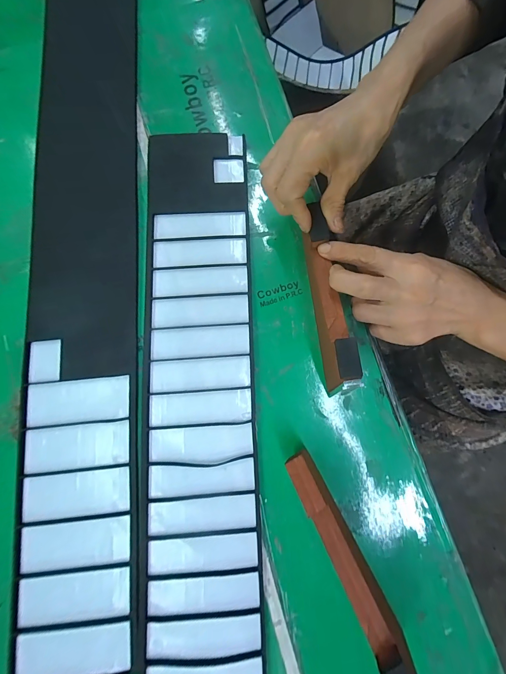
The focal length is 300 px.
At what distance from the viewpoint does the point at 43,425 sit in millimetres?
304

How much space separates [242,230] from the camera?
0.29 metres

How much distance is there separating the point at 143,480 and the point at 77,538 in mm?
66

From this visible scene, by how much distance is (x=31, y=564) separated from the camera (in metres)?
0.31

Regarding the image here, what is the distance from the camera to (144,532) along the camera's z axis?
295mm

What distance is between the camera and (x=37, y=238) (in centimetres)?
31.4

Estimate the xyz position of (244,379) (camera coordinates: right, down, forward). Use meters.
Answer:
(-0.004, 0.032, 0.287)

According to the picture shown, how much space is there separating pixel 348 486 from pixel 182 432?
153mm

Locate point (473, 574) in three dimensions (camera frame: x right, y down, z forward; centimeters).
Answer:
(63.8, 65.2, 91.7)

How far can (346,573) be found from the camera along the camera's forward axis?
228mm

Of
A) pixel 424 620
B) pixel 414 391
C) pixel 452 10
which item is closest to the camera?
pixel 452 10

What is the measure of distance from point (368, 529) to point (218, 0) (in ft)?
1.86

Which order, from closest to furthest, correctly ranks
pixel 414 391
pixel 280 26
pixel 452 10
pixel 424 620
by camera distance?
pixel 452 10 < pixel 424 620 < pixel 414 391 < pixel 280 26

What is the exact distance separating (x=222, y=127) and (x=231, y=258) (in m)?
0.14

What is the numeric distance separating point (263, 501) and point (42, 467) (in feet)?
0.62

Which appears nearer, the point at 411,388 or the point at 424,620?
the point at 424,620

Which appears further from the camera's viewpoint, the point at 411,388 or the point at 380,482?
the point at 411,388

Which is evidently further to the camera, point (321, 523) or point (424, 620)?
point (424, 620)

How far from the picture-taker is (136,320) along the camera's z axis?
0.30 m

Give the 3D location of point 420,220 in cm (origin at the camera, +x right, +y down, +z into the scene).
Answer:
(19.1, -13.5, 30.2)

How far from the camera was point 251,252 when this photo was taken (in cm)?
28.9

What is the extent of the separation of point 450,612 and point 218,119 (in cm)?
49.6

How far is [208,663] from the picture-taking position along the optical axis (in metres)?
0.29
